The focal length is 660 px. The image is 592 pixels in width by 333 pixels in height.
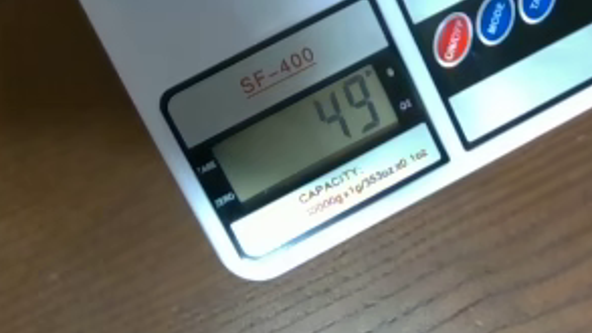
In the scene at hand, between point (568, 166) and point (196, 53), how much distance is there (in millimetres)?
126

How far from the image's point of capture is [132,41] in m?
0.18

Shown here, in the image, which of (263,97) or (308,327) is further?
(308,327)

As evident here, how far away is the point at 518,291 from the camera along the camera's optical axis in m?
0.21

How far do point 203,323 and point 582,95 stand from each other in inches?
5.28

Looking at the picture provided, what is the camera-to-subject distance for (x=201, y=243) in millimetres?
203

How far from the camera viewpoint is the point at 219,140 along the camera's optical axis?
0.18 metres

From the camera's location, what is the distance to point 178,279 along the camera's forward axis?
20.2 centimetres

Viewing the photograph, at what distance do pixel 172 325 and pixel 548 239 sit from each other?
0.409 ft

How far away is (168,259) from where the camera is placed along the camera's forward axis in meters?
0.20

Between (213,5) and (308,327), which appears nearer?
(213,5)

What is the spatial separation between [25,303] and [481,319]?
14.4cm

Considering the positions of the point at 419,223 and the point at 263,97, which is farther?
the point at 419,223

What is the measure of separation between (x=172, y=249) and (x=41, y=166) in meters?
0.05

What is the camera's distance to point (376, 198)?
19.5 cm

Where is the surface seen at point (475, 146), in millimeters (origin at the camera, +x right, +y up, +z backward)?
(54, 6, -196)

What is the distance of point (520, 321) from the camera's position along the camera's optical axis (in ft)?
0.70

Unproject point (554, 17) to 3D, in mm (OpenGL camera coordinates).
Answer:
(75, 43, -190)

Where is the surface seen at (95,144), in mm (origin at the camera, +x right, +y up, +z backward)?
(-61, 7, -200)

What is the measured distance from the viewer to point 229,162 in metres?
0.18

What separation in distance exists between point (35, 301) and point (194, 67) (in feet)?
0.28
